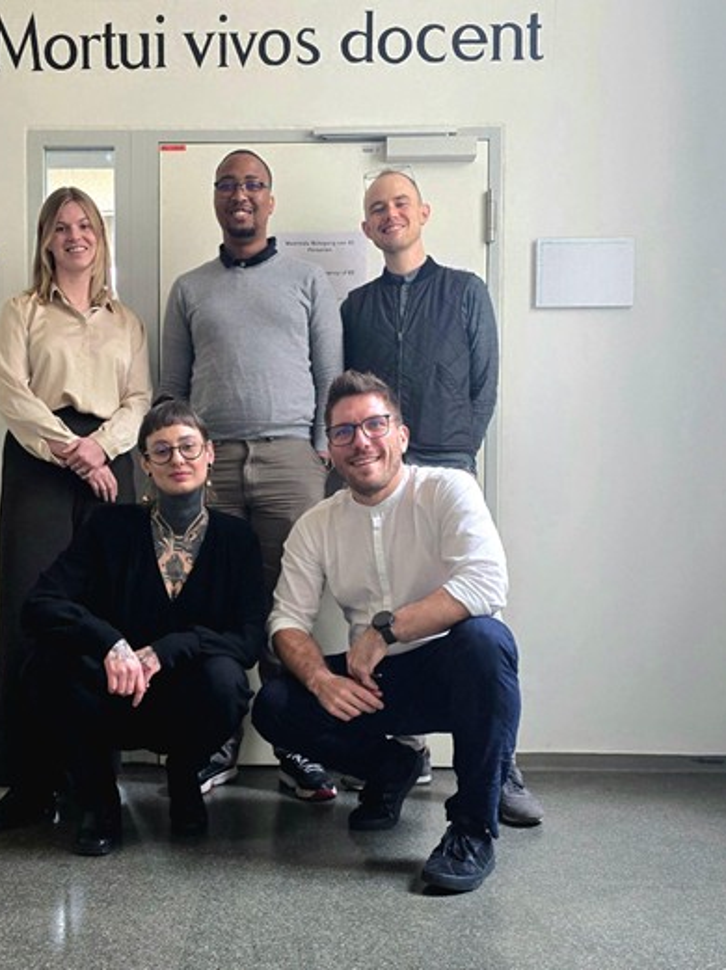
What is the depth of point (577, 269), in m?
3.20
